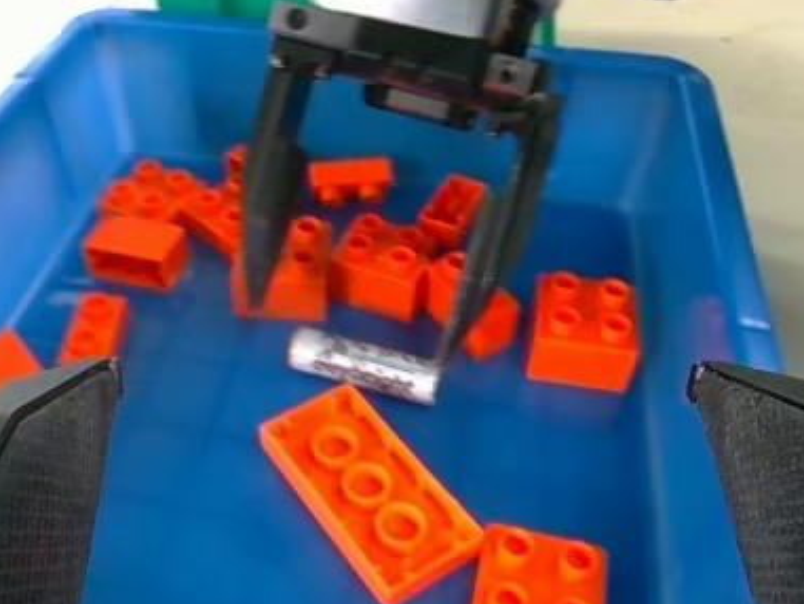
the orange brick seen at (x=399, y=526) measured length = 0.06 m
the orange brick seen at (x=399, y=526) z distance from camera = 0.21 m
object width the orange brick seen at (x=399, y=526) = 0.03 m
